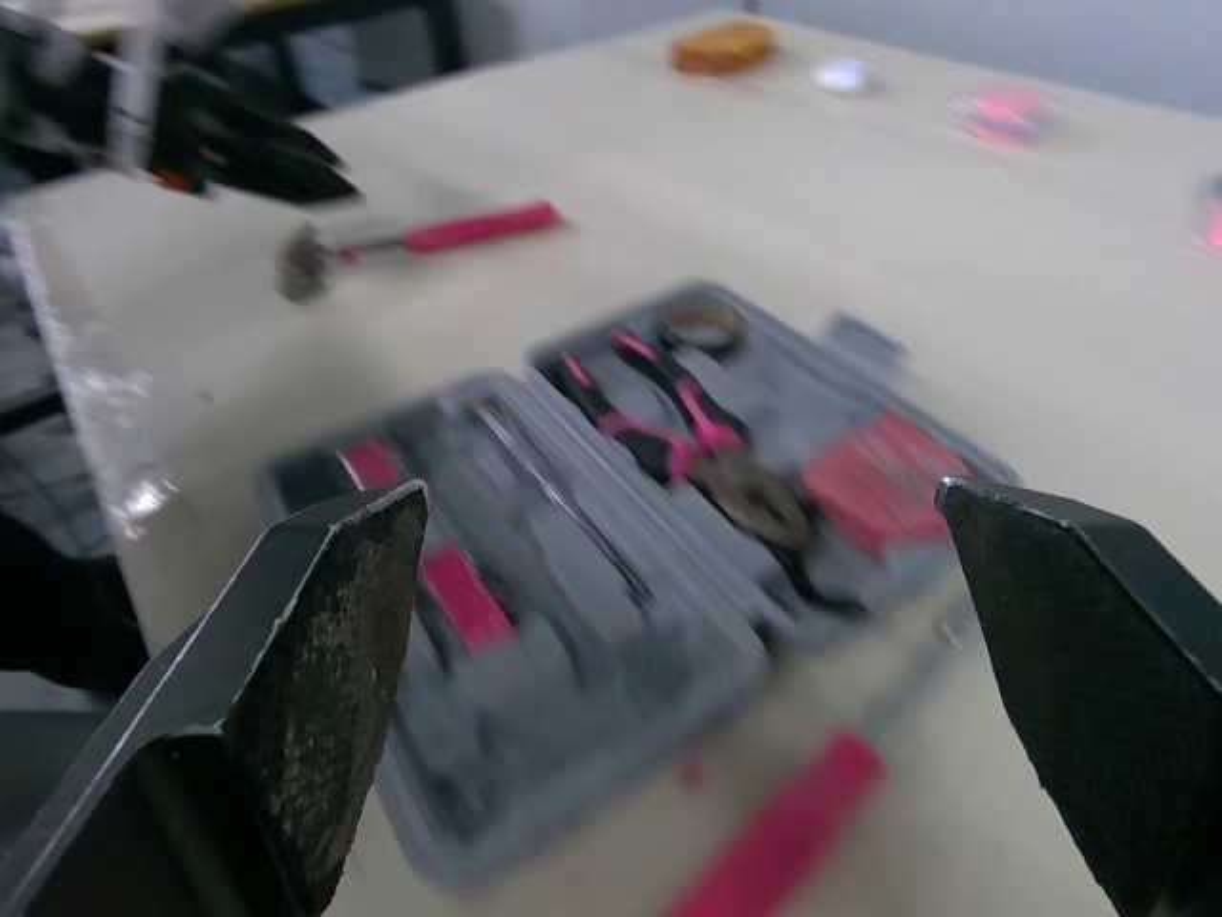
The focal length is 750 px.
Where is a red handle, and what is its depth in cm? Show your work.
Position in the image: (482, 228)
Opposite edges: (403, 244), (557, 211)
Span in pixels = √((557 - 403)² + (244 - 211)²) = 157 px
Physical span ≈ 10.0 cm
Distance from the camera = focal length × physical span / span in pixels = 750 × 10.0 / 157 = 47.8 cm
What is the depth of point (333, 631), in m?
0.070
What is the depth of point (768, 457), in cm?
30.0
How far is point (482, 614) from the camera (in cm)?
25.1
